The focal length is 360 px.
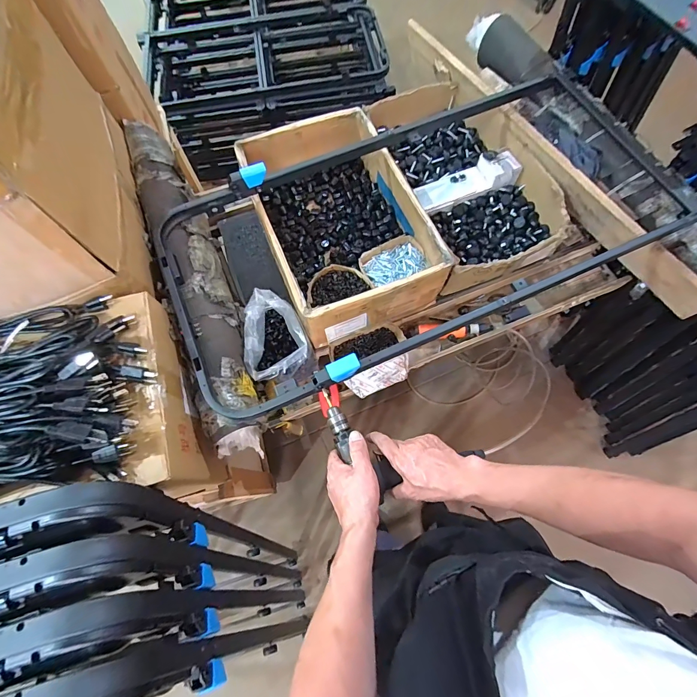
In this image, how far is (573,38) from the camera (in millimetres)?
1004

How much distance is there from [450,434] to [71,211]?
141.3 centimetres

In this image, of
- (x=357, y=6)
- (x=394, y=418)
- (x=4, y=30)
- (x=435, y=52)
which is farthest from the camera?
(x=357, y=6)

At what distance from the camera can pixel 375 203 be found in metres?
0.978

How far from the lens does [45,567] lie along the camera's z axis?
1.353ft

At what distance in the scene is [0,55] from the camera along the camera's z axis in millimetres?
474

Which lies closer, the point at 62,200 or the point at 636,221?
the point at 62,200

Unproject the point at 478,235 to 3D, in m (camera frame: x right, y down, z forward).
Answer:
(0.352, -0.305, 0.969)

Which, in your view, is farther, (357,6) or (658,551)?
(357,6)

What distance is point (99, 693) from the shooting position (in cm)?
39.5

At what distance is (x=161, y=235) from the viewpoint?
0.755 meters

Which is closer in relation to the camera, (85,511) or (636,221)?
(85,511)

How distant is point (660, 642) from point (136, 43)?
2.392m

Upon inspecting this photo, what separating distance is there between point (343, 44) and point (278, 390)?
6.728 feet

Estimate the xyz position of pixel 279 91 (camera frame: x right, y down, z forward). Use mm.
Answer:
(-286, -1060, 1479)

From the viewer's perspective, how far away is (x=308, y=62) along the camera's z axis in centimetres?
187.7

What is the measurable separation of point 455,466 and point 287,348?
1.534 feet

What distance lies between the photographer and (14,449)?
1.539ft

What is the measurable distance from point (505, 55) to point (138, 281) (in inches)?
47.24

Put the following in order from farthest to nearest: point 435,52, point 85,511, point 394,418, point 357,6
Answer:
point 357,6 → point 394,418 → point 435,52 → point 85,511

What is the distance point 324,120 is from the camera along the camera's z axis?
925 millimetres

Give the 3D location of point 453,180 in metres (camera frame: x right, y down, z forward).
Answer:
(0.283, -0.452, 0.964)

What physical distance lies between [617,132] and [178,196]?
3.452ft
